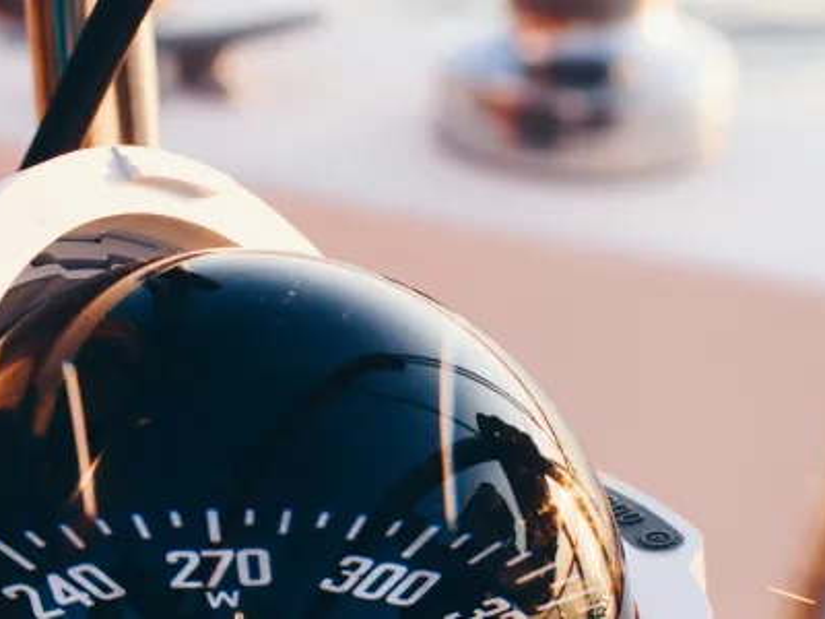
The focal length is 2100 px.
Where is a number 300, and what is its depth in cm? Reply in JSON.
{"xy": [382, 582], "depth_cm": 34.9}
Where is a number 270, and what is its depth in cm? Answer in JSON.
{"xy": [223, 558], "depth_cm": 34.3}
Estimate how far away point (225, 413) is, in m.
0.35
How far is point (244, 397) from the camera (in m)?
0.35
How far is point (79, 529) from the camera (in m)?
0.35
